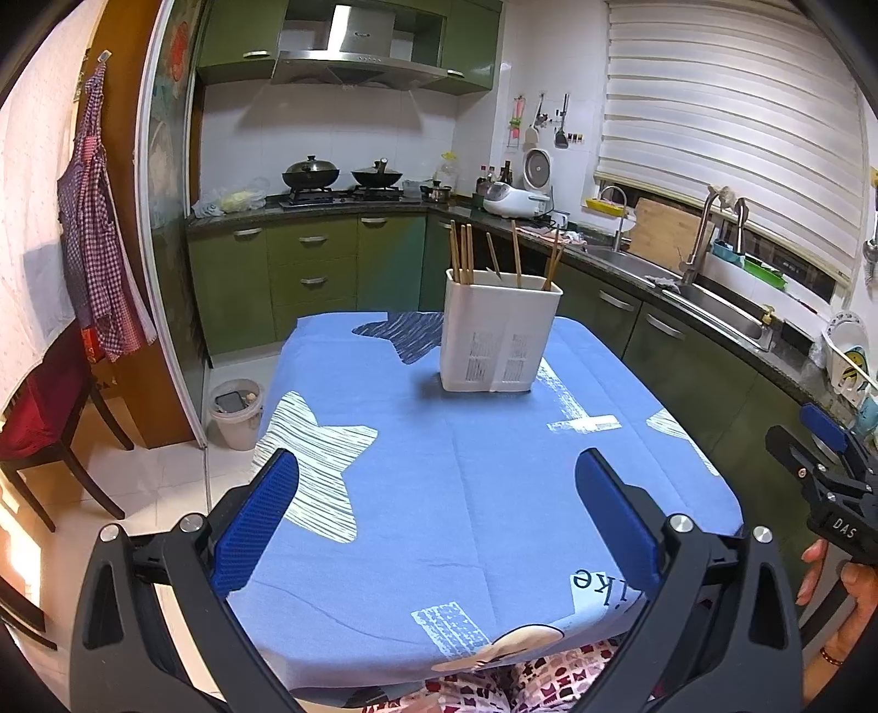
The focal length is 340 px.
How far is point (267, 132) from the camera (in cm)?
147.9
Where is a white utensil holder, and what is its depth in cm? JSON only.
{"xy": [499, 334], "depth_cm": 42.0}
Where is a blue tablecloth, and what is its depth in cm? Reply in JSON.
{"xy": [467, 482], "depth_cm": 33.6}
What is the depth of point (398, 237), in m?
1.741
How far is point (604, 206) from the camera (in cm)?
137.0
